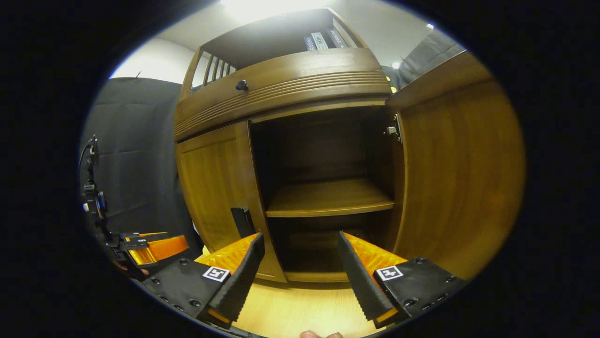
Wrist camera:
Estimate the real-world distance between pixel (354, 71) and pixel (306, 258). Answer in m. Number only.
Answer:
0.629
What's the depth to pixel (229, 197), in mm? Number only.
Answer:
307
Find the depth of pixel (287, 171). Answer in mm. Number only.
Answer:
619
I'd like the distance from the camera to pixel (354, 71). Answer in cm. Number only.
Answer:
20.6
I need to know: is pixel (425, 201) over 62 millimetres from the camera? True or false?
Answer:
true
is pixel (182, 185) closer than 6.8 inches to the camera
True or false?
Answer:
false
